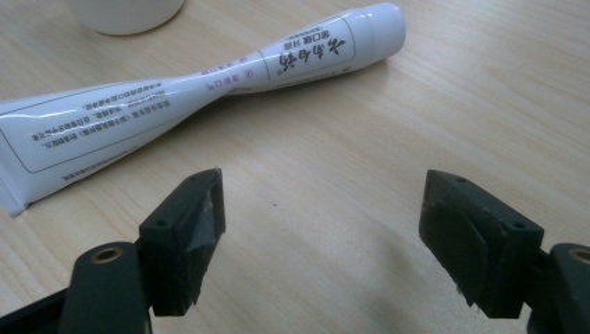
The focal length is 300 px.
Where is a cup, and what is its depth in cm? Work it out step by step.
Location: (112, 17)
Edge pixels: (78, 17), (170, 17)
Size in pixels = 170 - 78 = 92 px
Real size ≈ 5.2 cm
Distance from the camera = focal length * real size / size in pixels = 300 * 5.2 / 92 = 17.0 cm
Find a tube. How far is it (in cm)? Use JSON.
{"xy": [70, 130], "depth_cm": 12.0}
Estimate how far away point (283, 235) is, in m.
0.124
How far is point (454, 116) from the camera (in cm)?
15.1
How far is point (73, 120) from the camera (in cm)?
11.9
